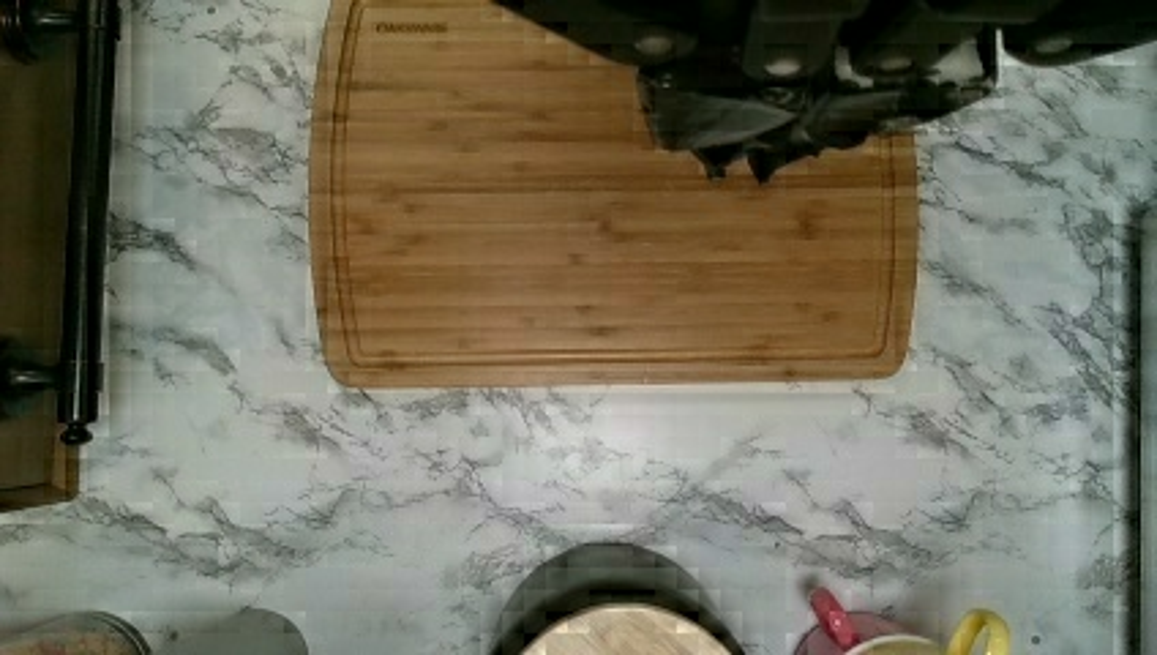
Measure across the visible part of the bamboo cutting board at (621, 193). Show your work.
Real size ≈ 42.0 cm
Opposite edges: (312, 193), (915, 193)
Apparent size = 915 − 312 = 603 px
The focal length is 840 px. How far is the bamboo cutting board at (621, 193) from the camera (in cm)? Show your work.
Depth = focal length × real size / apparent size = 840 × 42.0 / 603 = 58.5 cm
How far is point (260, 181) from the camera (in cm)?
60.4
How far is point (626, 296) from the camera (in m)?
0.58
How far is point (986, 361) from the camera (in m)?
0.60
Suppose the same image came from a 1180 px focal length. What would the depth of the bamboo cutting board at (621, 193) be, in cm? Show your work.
Depth = focal length × real size / apparent size = 1180 × 42.0 / 603 = 82.2 cm
